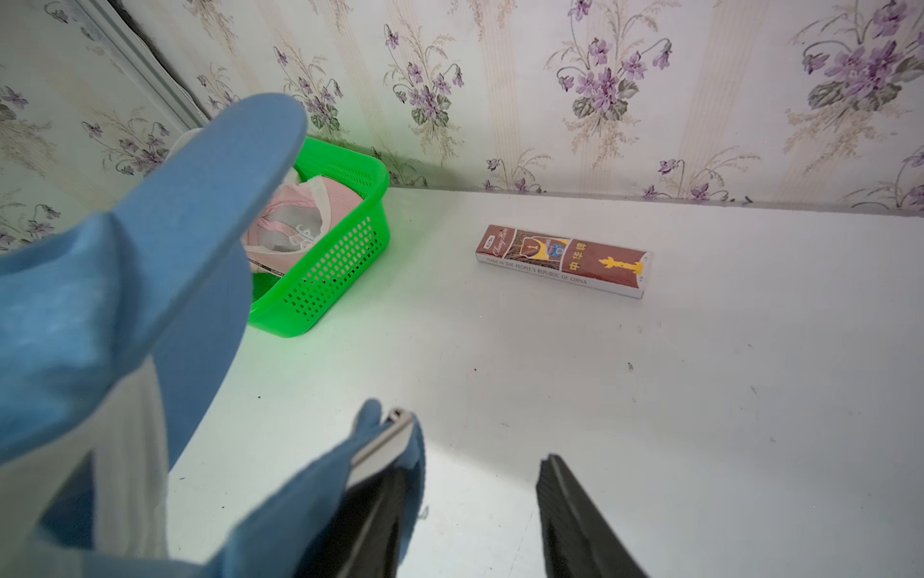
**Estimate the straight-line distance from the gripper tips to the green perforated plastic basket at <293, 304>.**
From the end effector fingertips to the green perforated plastic basket at <293, 304> it is 341 mm.

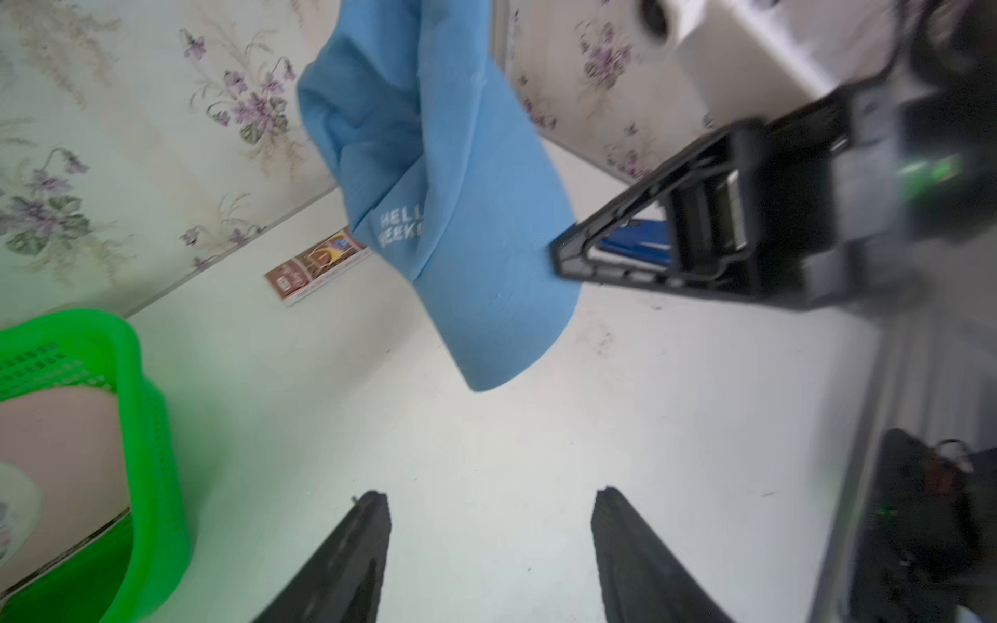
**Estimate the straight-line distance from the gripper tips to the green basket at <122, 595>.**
From the end effector fingertips to the green basket at <122, 595> it is 276 mm.

